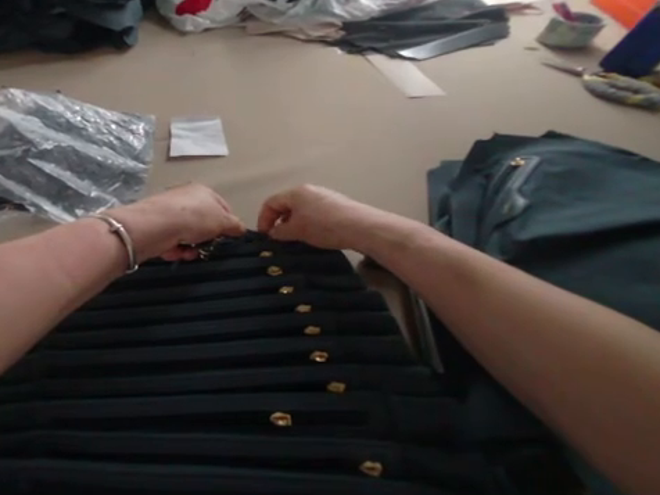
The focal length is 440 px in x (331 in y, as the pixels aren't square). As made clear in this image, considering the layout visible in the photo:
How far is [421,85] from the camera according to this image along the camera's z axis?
71.3cm

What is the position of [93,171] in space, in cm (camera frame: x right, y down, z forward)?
(-22.8, -9.0, 38.1)

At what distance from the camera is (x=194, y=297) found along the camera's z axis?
1.171 feet

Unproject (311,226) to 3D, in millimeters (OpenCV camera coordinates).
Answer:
(-16, -22, 364)

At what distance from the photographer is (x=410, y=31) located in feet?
2.65

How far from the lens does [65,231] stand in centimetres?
23.1

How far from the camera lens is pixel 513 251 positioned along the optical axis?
1.376 feet

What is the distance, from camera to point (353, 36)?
0.77 meters

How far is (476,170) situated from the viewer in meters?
0.53

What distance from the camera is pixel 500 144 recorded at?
537mm

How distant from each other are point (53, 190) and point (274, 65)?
541 millimetres

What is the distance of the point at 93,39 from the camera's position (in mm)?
627

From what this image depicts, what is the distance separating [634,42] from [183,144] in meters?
0.75

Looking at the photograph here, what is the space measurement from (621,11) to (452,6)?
0.36m

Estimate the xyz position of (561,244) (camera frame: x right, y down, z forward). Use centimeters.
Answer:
(17.1, -1.1, 42.3)

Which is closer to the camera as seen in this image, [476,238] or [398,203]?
[476,238]

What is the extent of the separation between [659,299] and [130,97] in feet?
2.05

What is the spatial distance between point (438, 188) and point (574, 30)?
0.60 meters

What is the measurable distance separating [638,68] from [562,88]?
0.15m
